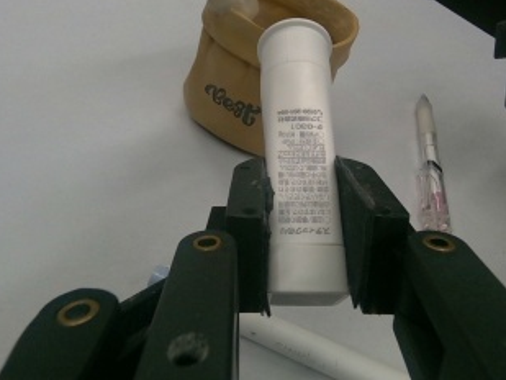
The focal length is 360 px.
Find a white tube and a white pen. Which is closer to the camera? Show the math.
White tube: pixel (308, 282), depth ≈ 8.2 cm
White pen: pixel (433, 215), depth ≈ 21.4 cm
Comparison: 8.2 < 21.4
Answer: white tube
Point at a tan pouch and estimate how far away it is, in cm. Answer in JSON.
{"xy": [221, 84], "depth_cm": 18.4}
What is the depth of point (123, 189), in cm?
18.0
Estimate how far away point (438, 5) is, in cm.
46.2
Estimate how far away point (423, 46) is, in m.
0.371
